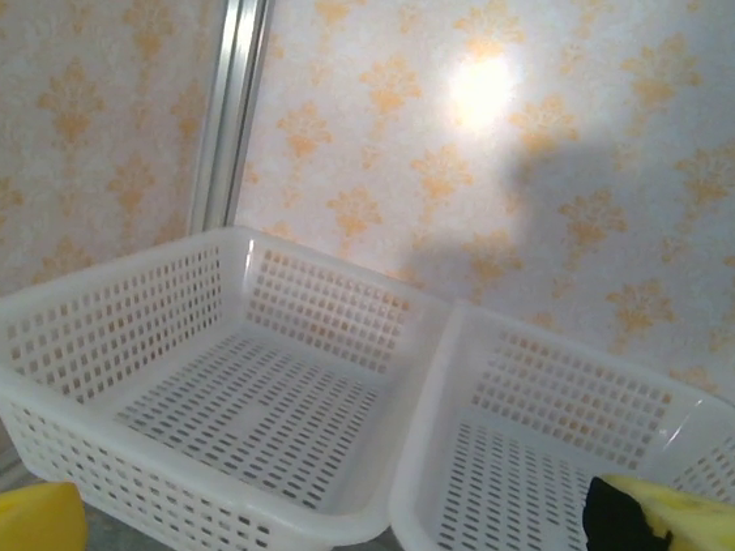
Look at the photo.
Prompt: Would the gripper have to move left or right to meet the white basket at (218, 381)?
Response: left

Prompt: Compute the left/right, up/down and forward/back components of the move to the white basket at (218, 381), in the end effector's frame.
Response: Left: 0.106 meters, down: 0.184 meters, forward: 0.319 meters

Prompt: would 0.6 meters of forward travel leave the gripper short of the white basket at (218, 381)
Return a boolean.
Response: False

